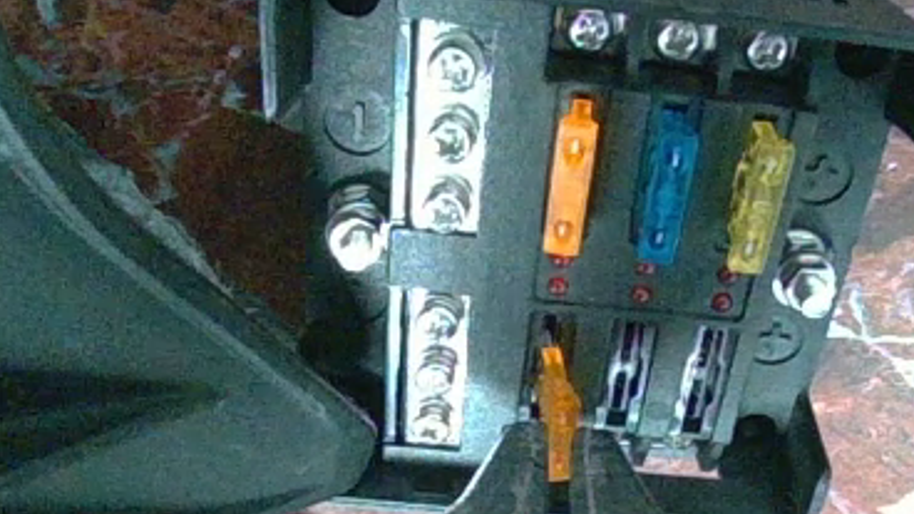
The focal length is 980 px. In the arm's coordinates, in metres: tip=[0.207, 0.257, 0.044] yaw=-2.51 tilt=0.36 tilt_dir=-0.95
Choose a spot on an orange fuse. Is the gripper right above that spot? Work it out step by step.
Orange fuse: at (557, 393)
Going straight down, the gripper lands at: (534, 416)
Error right in the picture ≈ 0.004 m
Error up in the picture ≈ 0.007 m
Picture right, in the arm's axes = (cos(yaw), sin(yaw)) = (cos(-2.51), sin(-2.51)) = (-0.807, -0.590)
Picture up, in the arm's axes = (-sin(yaw), cos(yaw)) = (0.590, -0.807)
Move = error right × picture right + error up × picture up = 0.004 × (-0.807, -0.590) + 0.007 × (0.590, -0.807) = (0.001, -0.008) m
Goal = tip + move = (0.207, 0.257) + (0.001, -0.008) = (0.208, 0.249) m
Length of the move = √(0.001² + (-0.008)²) = 0.008 m
Lined up (within 0.02 m)? 0.008 < 0.02, so yes
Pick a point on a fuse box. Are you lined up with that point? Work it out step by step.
Fuse box: at (515, 45)
Going straight down, the gripper lands at: (534, 416)
Error right in the picture ≈ -0.001 m
Error up in the picture ≈ 0.058 m
Picture right, in the arm's axes = (cos(yaw), sin(yaw)) = (cos(-2.51), sin(-2.51)) = (-0.807, -0.590)
Picture up, in the arm's axes = (-sin(yaw), cos(yaw)) = (0.590, -0.807)
Move = error right × picture right + error up × picture up = -0.001 × (-0.807, -0.590) + 0.058 × (0.590, -0.807) = (0.035, -0.046) m
Goal = tip + move = (0.207, 0.257) + (0.035, -0.046) = (0.242, 0.211) m
Length of the move = √(0.035² + (-0.046)²) = 0.058 m
Lined up (within 0.02 m)? 0.058 ≥ 0.02, so no
